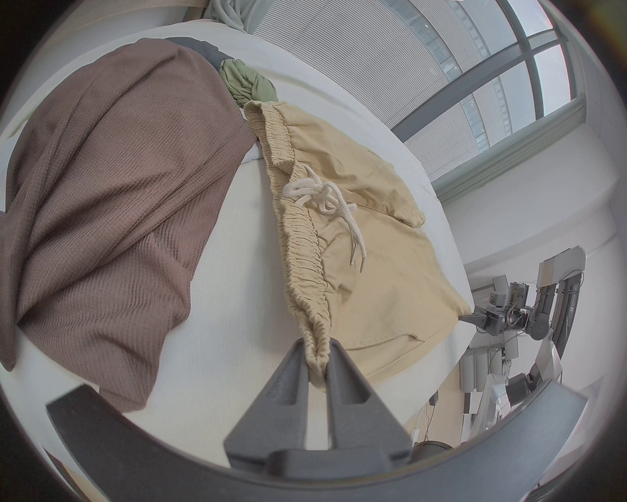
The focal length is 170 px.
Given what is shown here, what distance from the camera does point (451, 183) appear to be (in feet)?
4.548

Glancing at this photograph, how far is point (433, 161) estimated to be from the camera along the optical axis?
1315mm

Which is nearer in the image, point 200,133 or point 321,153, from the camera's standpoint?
point 200,133

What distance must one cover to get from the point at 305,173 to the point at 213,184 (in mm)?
88

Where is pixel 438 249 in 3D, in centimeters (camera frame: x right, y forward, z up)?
(43.4, 50.7, 0.6)

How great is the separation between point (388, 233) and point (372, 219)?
51 mm

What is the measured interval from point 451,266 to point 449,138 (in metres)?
1.350

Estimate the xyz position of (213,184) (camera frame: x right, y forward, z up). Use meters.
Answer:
(-0.089, 0.130, 0.059)

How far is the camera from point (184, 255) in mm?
103

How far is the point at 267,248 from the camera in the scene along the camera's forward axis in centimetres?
15.6

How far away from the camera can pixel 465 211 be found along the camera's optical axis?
1.482m

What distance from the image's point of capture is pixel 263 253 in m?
0.152

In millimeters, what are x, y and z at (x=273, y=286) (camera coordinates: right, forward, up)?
(-35, 147, -31)

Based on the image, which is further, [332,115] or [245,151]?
[332,115]

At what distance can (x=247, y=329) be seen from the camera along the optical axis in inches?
4.70

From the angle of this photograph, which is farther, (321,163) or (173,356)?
(321,163)

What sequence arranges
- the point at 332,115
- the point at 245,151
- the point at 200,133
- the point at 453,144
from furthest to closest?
the point at 453,144 > the point at 332,115 > the point at 245,151 > the point at 200,133

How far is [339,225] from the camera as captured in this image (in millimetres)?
160

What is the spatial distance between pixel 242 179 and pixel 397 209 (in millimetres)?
276

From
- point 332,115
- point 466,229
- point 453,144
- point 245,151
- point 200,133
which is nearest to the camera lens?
point 200,133

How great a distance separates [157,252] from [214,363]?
0.086 m

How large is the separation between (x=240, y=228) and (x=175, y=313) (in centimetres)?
8.9

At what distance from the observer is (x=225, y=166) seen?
0.138 meters
